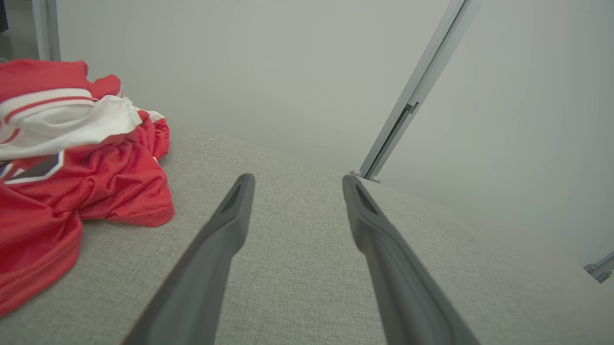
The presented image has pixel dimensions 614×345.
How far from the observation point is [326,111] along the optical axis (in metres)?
0.69

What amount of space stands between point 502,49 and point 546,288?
1.865 ft

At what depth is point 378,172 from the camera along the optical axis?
0.78 metres

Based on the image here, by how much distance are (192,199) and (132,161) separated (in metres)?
0.07

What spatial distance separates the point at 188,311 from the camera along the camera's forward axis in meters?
0.05

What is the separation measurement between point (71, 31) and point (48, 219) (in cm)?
78.8

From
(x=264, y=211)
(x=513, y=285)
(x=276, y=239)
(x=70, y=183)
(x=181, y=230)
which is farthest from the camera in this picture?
(x=513, y=285)

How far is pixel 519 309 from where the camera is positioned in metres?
0.28

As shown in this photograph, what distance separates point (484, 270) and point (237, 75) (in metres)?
0.68

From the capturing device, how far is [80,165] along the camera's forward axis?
0.601 ft

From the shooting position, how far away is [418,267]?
64 millimetres

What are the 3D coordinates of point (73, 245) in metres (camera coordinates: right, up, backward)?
(-0.174, -0.060, -0.169)

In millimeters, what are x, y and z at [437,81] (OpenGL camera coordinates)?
(360, 230, -636)

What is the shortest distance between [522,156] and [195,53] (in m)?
1.01

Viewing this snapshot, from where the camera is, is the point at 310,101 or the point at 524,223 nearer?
the point at 310,101

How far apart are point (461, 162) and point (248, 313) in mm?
780

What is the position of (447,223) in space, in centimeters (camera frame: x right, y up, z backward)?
(24.8, -10.1, -40.8)

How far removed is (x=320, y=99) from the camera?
67.4cm

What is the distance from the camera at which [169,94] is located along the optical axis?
69.4 centimetres

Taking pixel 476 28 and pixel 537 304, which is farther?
pixel 476 28

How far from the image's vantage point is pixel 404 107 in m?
0.68

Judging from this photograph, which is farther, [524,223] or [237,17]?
[524,223]

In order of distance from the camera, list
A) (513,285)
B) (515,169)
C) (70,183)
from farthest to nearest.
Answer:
(515,169), (513,285), (70,183)
